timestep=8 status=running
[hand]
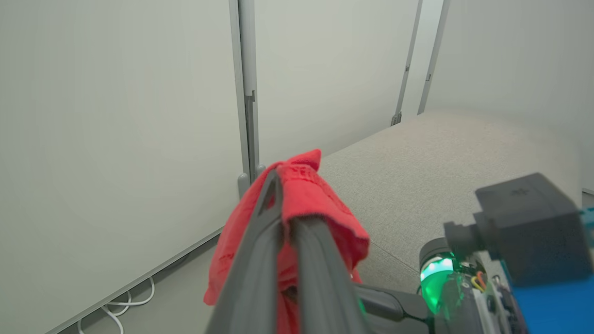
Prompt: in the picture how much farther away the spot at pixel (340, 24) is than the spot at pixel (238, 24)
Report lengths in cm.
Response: The front-to-back separation from the spot at pixel (238, 24) back to the spot at pixel (340, 24) is 26.2 cm.

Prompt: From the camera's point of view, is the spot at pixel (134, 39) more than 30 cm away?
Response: Yes.

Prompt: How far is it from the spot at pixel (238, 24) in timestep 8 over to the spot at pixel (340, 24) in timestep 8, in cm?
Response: Taking depth into account, the spot at pixel (238, 24) in timestep 8 and the spot at pixel (340, 24) in timestep 8 are 43.1 cm apart.

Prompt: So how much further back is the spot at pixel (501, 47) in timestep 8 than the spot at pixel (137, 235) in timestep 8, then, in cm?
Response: With the spot at pixel (137, 235) in timestep 8 set to zero depth, the spot at pixel (501, 47) in timestep 8 sits at 43.3 cm.

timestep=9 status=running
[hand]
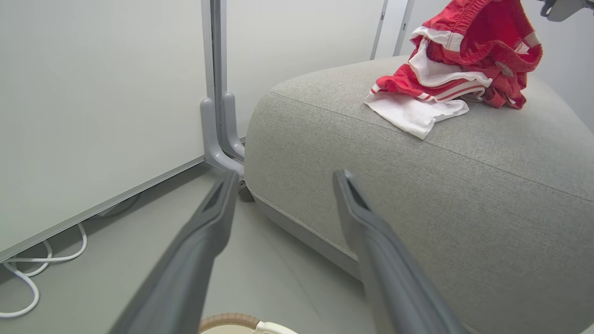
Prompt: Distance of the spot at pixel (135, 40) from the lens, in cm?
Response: Looking through the camera, the spot at pixel (135, 40) is about 45.2 cm away.

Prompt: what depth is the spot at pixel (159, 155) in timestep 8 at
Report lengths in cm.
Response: The spot at pixel (159, 155) in timestep 8 has a depth from the camera of 59.5 cm.

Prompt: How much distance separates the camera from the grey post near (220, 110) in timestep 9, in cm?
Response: The grey post near (220, 110) in timestep 9 lies at roughly 70.8 cm from the camera.

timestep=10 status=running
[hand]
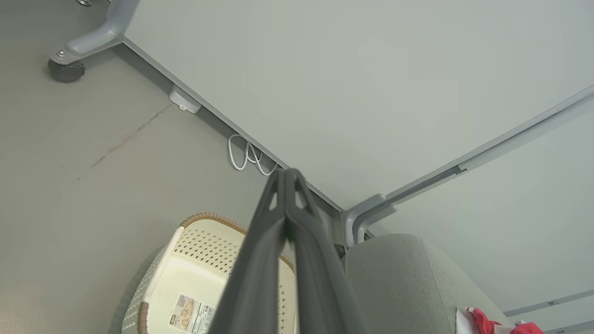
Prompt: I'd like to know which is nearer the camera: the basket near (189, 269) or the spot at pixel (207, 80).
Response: Depth-wise, of the basket near (189, 269) and the spot at pixel (207, 80), the nearer is the basket near (189, 269).

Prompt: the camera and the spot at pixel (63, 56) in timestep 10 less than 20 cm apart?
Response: No.

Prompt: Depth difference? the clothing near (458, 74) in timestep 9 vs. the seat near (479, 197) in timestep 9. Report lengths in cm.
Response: The clothing near (458, 74) in timestep 9 is farther from the camera than the seat near (479, 197) in timestep 9 by 5.3 cm.

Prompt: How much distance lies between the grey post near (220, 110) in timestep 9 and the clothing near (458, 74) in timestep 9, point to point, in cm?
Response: A string stretched from the grey post near (220, 110) in timestep 9 to the clothing near (458, 74) in timestep 9 would measure 57.7 cm.

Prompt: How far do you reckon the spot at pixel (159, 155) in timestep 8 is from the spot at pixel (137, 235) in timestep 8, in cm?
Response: Going straight from the spot at pixel (159, 155) in timestep 8 to the spot at pixel (137, 235) in timestep 8 covers 21.5 cm.

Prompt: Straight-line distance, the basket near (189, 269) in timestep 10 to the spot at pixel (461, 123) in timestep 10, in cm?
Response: The distance of the basket near (189, 269) in timestep 10 from the spot at pixel (461, 123) in timestep 10 is about 79.5 cm.

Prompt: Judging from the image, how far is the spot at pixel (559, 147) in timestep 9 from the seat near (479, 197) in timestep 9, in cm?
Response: A straight line from the spot at pixel (559, 147) in timestep 9 to the seat near (479, 197) in timestep 9 would be 12.5 cm long.

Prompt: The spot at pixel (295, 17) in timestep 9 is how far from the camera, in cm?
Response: From where the picture was taken, the spot at pixel (295, 17) in timestep 9 is about 79.2 cm away.

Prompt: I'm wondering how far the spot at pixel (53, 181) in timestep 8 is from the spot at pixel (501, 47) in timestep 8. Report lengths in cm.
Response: The direct distance between the spot at pixel (501, 47) in timestep 8 and the spot at pixel (53, 181) in timestep 8 works out to 158.1 cm.

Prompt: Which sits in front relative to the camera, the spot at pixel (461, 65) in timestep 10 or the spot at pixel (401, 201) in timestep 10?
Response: The spot at pixel (461, 65) in timestep 10 and the spot at pixel (401, 201) in timestep 10 differ in depth, and the closer of them is the spot at pixel (461, 65) in timestep 10.

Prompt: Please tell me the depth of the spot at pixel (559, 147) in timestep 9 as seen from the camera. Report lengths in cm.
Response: Measured from the camera, the spot at pixel (559, 147) in timestep 9 is 29.0 cm away.

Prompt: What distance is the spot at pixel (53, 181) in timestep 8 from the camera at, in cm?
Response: The spot at pixel (53, 181) in timestep 8 sits 45.5 cm from the camera.

